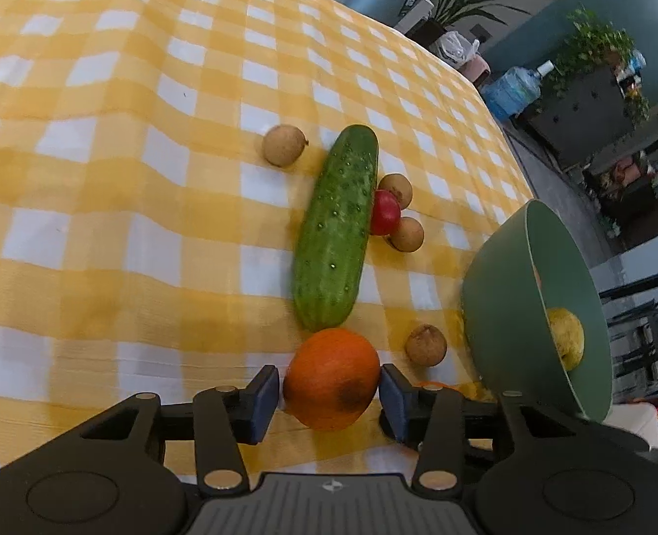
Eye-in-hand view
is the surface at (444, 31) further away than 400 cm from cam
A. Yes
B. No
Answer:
B
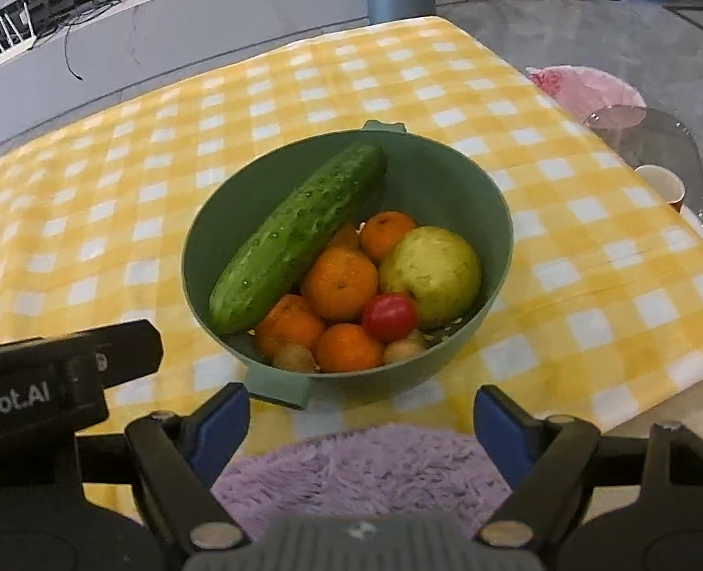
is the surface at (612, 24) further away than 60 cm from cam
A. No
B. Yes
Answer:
B
